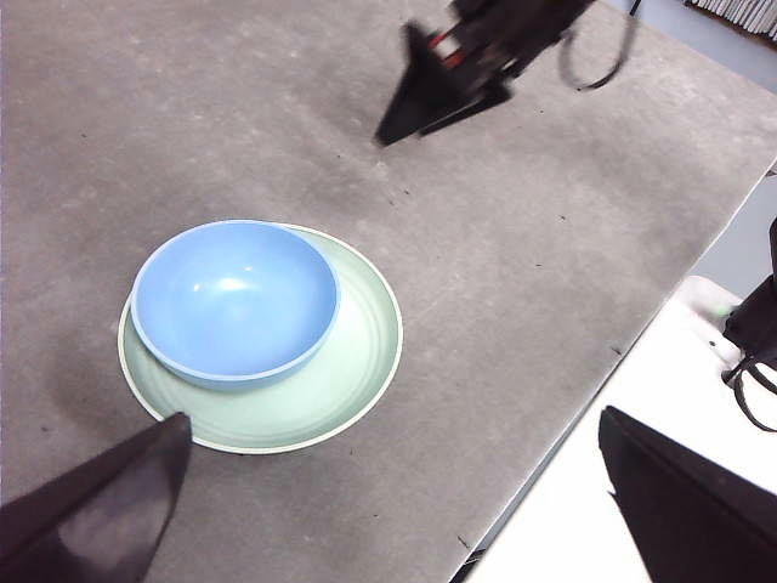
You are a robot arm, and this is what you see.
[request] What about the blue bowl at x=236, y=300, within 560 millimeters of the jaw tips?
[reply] Yes
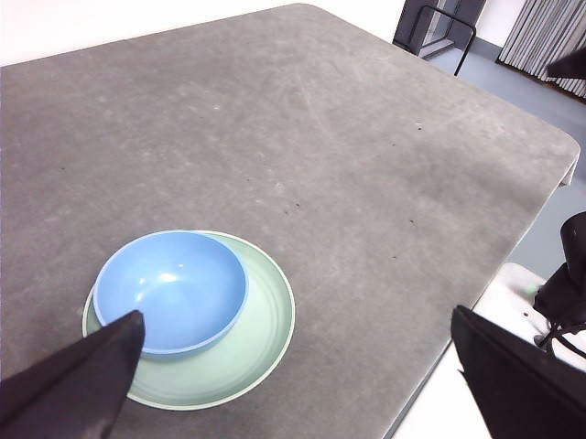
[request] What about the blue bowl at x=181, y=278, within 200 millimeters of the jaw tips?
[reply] No
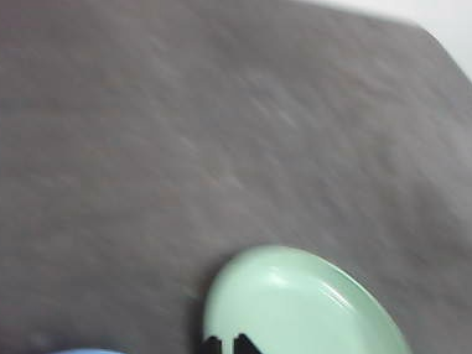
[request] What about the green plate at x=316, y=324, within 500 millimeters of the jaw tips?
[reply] Yes
